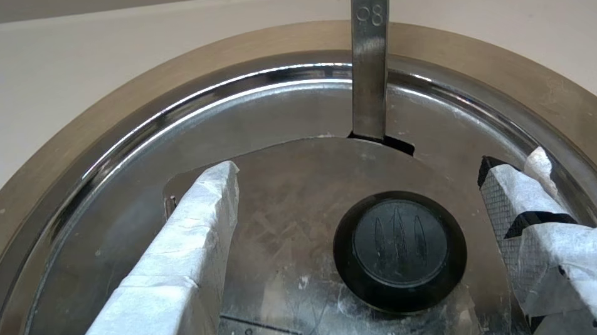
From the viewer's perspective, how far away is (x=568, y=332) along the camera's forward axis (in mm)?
71

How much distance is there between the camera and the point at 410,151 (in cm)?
18.0

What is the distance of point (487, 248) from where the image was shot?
143 mm

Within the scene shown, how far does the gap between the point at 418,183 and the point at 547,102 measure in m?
0.069

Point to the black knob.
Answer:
[400,251]

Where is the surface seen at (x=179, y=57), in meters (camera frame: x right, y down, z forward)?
(-0.065, -0.060, 0.230)

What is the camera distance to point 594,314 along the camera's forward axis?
0.208 feet

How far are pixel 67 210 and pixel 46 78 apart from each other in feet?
0.337

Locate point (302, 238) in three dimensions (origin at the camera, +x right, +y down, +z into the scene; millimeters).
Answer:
(2, 28, 159)

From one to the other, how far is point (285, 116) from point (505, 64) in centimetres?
10.8

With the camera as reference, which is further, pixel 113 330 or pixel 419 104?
pixel 419 104

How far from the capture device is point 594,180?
0.144m

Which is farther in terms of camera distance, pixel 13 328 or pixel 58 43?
pixel 58 43

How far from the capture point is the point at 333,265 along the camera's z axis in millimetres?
150

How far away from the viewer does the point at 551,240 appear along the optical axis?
0.081 m

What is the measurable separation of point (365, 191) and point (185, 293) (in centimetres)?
10.5

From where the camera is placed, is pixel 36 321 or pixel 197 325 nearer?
pixel 197 325

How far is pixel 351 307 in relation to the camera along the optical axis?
0.139m
